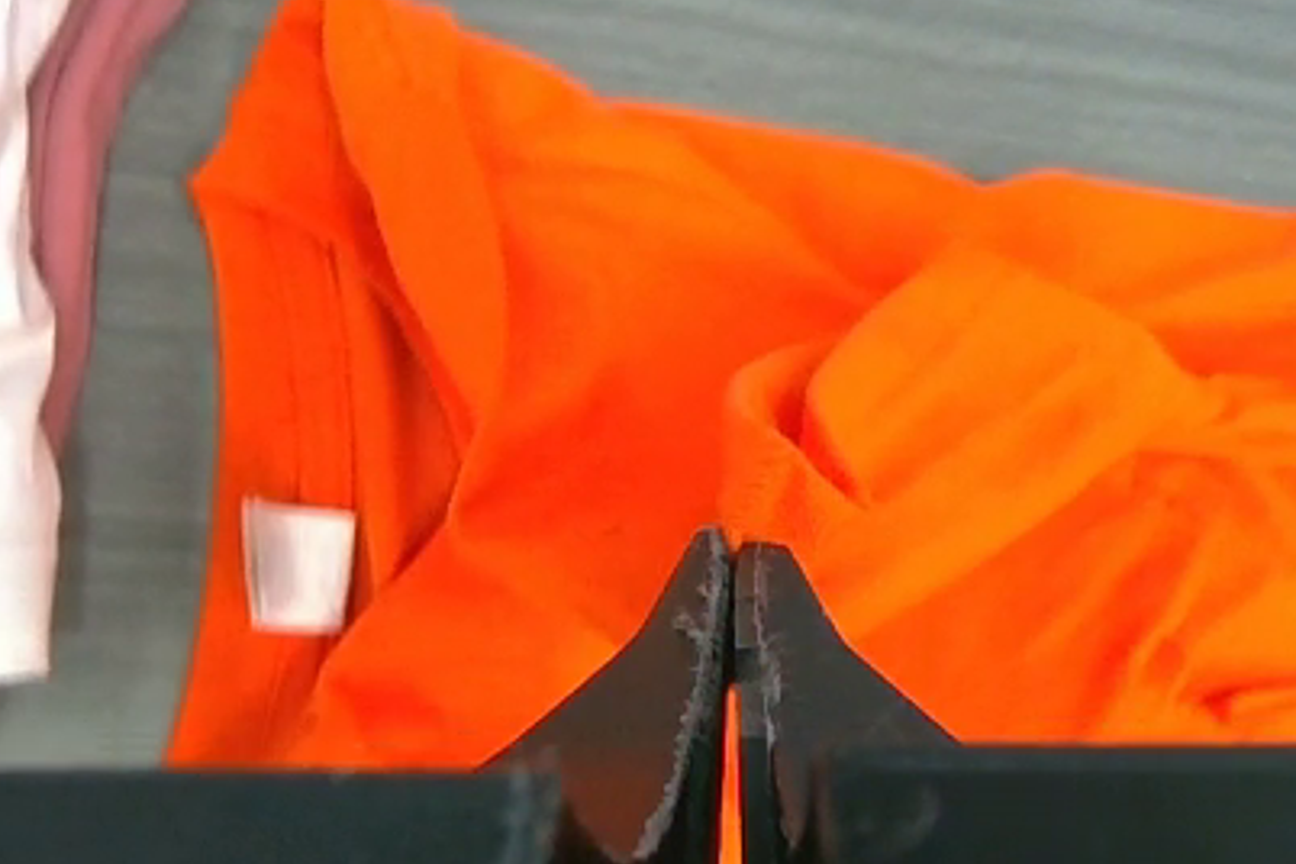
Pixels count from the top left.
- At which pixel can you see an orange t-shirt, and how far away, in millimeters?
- (1026, 414), 305 mm
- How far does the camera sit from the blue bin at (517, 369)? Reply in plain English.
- I can't find the blue bin in this picture.
